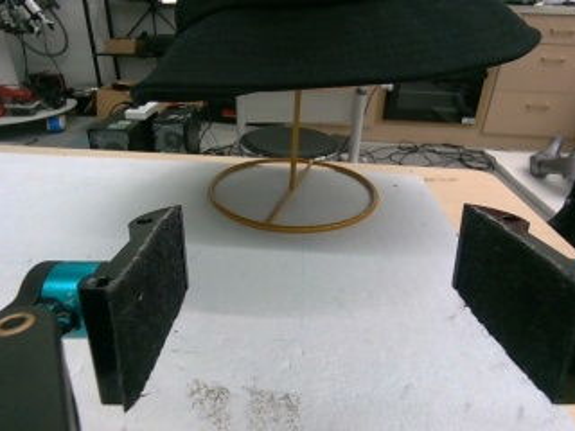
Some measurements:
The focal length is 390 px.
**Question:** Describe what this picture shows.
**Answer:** A black hat sits on a gold-coloured stand with a ring-shaped base on a white-covered table, seen between two black gripper jaws, with a stool, wooden drawers, cables and other equipment in the background.

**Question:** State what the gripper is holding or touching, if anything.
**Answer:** The gripper's jaws are open and don't appear to be holding anything.

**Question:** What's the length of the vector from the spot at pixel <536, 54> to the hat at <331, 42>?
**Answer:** About 2.62 m.

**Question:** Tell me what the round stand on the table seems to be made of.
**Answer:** It seems to be made of gold-coloured metal wire or rod.

